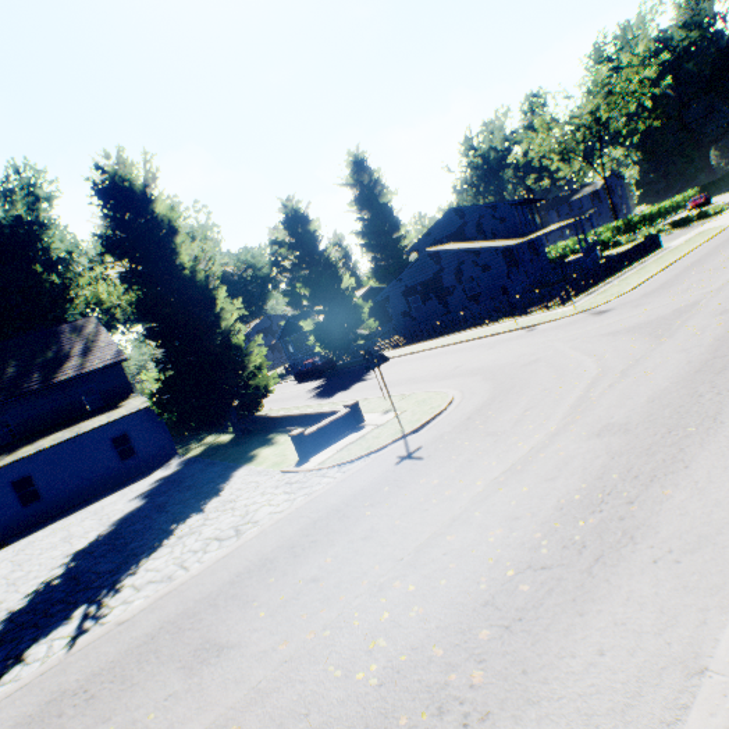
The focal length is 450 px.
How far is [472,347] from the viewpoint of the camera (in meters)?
24.4

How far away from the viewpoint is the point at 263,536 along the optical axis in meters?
9.96

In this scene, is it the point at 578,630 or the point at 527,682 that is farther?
the point at 578,630

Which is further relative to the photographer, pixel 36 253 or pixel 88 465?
pixel 36 253

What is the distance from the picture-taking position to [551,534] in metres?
6.47

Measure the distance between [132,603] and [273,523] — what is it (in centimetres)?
332

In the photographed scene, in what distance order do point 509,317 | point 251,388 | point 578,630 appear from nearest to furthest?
point 578,630, point 251,388, point 509,317

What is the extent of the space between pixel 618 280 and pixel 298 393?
2206 centimetres

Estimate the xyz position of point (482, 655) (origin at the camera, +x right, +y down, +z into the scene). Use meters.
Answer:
(1.28, 3.20, 4.84)

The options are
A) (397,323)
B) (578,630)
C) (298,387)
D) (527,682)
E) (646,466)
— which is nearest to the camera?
(527,682)

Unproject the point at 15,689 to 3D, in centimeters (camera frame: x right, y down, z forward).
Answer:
(-621, 579, 735)

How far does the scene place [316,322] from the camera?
41208 mm

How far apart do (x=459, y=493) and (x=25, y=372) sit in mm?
30600

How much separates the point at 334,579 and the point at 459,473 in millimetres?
3595

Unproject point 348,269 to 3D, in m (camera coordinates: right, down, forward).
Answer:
(-2.83, -15.55, 74.07)

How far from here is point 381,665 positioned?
5.16m

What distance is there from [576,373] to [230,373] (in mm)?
15147

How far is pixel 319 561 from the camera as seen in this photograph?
7999 mm

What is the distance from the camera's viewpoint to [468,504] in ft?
26.7

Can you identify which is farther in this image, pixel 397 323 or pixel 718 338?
pixel 397 323

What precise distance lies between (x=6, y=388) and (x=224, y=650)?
93.2 ft

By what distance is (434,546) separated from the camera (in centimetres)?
721

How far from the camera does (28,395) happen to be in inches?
1043
